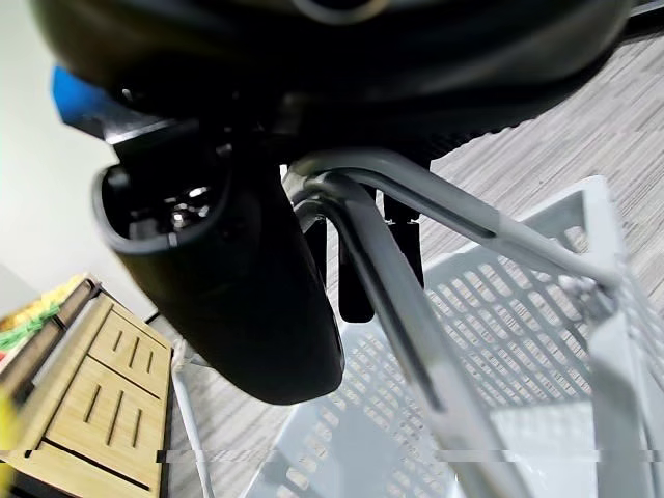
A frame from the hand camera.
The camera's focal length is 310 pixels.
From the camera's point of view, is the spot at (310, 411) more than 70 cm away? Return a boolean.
False
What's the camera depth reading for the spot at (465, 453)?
Roughly 5.9 cm.
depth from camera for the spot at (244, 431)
It's 113.9 cm away.
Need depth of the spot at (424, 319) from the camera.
Approximately 6.5 cm.
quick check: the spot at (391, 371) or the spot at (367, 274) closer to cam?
Should be the spot at (367, 274).
